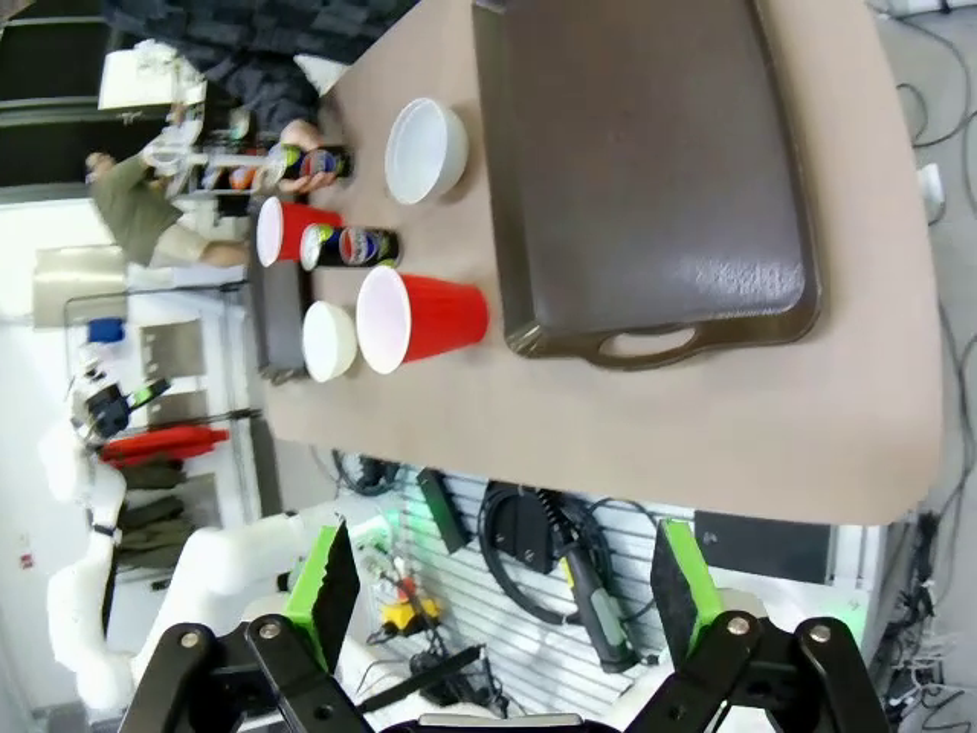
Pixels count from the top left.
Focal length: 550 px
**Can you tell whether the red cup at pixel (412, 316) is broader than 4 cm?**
yes

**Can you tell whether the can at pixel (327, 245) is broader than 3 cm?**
yes

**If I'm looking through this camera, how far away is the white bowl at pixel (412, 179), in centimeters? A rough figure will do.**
60 cm

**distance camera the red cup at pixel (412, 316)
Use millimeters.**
481 mm

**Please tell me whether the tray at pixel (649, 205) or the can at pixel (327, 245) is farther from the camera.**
the can

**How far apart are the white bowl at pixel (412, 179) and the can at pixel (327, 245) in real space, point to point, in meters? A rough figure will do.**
0.12 m

